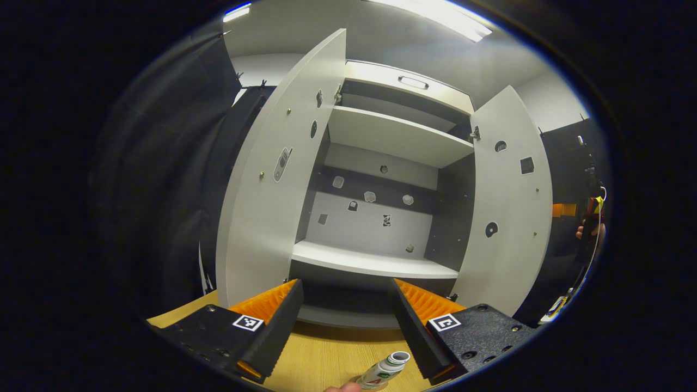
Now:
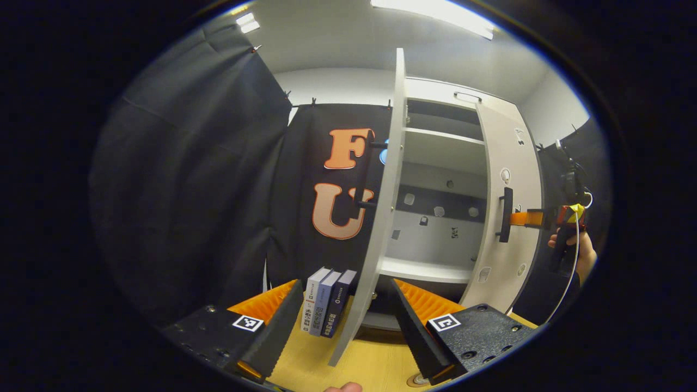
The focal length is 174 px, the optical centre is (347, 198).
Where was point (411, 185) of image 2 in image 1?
[340, 167]
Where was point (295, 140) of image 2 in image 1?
[237, 121]
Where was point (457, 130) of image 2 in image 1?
[397, 114]
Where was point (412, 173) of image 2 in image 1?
[343, 156]
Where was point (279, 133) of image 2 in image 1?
[221, 113]
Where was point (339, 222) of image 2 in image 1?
hidden
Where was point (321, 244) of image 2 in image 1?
hidden
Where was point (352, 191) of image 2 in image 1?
hidden
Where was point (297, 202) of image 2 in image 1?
hidden
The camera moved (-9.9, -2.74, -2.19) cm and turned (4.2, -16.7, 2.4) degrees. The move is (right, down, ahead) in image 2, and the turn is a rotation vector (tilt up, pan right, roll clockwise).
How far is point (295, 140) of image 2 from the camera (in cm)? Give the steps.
Match in image 1: (237, 121)
Lens distortion: too large to triangulate
Depth by eye ≈ 103.6 cm
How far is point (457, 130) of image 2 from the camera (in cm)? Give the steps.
Match in image 1: (397, 114)
Lens distortion: too large to triangulate
Depth by eye ≈ 55.3 cm
